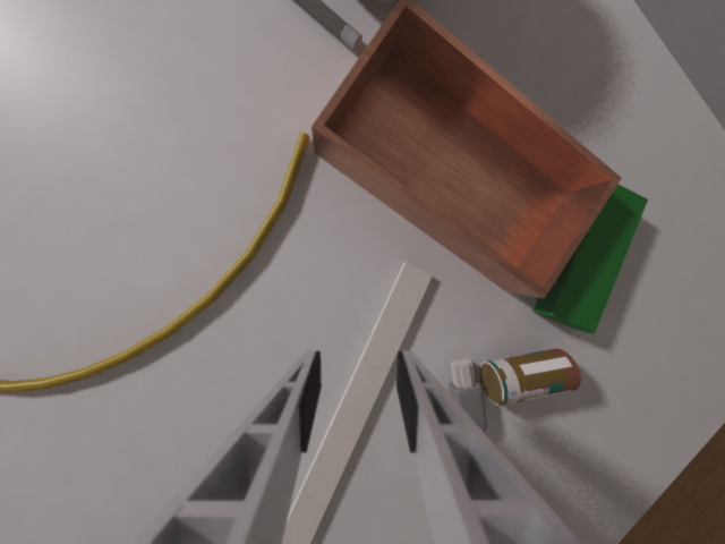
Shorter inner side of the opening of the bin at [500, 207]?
approx. 7.1 centimeters
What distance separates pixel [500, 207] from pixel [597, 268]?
approx. 6.9 centimeters
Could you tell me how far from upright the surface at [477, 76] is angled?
approx. 0°
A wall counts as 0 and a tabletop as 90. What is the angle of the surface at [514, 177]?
approx. 90°
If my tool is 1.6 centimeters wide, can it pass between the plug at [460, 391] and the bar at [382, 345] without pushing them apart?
yes
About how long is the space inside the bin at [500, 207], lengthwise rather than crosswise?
approx. 14.1 centimeters
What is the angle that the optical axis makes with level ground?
approx. 82°
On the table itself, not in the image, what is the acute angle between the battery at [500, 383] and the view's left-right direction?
approx. 7°
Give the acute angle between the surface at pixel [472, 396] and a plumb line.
approx. 90°
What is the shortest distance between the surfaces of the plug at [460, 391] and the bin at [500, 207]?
approx. 5.1 centimeters
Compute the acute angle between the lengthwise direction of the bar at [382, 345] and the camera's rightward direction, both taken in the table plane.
approx. 65°
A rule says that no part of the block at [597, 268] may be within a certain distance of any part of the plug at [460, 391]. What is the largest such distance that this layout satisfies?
approx. 5.5 centimeters
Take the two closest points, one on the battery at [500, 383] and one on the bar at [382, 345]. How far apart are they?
approx. 5.3 centimeters
